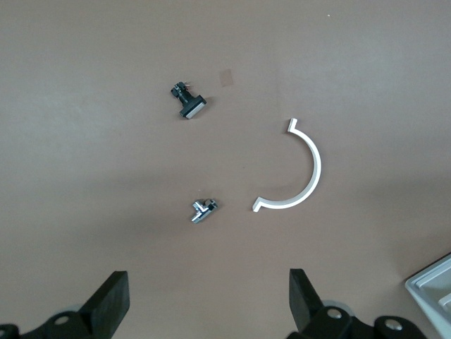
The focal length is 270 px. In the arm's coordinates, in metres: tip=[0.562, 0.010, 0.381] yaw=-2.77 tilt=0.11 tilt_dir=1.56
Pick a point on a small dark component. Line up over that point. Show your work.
Small dark component: at (193, 105)
Where the gripper would land: (230, 167)
Gap right in the image ~ -0.066 m
Gap up in the image ~ 0.120 m
Image right, in the arm's axes = (cos(yaw), sin(yaw)) = (cos(-2.77), sin(-2.77)) = (-0.932, -0.363)
Image up, in the arm's axes = (-sin(yaw), cos(yaw)) = (0.363, -0.932)
Move = gap right * image right + gap up * image up = -0.066 * (-0.932, -0.363) + 0.120 * (0.363, -0.932) = (0.105, -0.088) m
New position = tip + move = (0.562, 0.010) + (0.105, -0.088) = (0.667, -0.078) m
Distance to move = sqrt(0.105**2 + (-0.088)**2) = 0.137 m
Lined up to begin with (within 0.02 m)? 0.137 >= 0.02, so no
